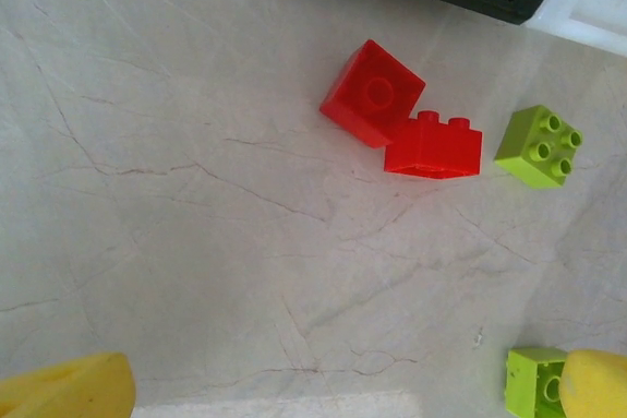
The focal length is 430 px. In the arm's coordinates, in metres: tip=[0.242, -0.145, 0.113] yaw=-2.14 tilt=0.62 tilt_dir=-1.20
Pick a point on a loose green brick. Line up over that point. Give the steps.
Loose green brick: pixel (538, 145)
Spot straight below the gripper: (255, 303)
Offset right in the image: about 0.130 m
Offset up in the image: about 0.071 m
Image right, in the arm's axes = (cos(yaw), sin(yaw)) = (cos(-2.14), sin(-2.14)) = (-0.539, -0.842)
Image up, in the arm's axes = (-sin(yaw), cos(yaw)) = (0.842, -0.539)
Move = offset right * image right + offset up * image up = 0.130 * (-0.539, -0.842) + 0.071 * (0.842, -0.539) = (-0.010, -0.148) m
Target = tip + move = (0.242, -0.145) + (-0.010, -0.148) = (0.232, -0.293) m
Distance to move = sqrt((-0.010)^2 + (-0.148)^2) = 0.148 m
Lined up to begin with (within 0.02 m)? 0.148 >= 0.02, so no
